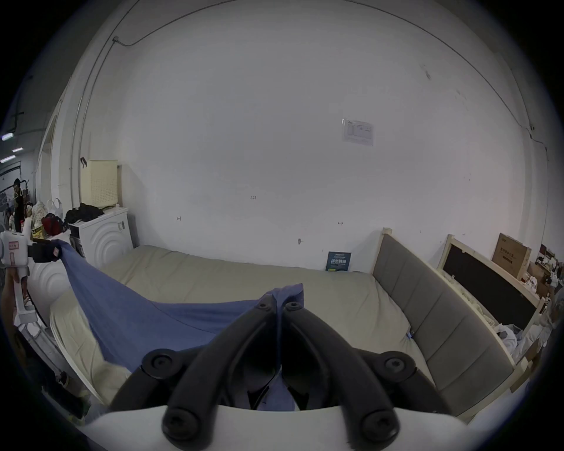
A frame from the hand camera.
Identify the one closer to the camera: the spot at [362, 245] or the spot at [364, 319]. The spot at [364, 319]
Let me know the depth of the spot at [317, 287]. 37.0 inches
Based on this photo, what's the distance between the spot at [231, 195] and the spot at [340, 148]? 31.6 inches
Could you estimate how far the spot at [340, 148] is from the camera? 38.3 inches
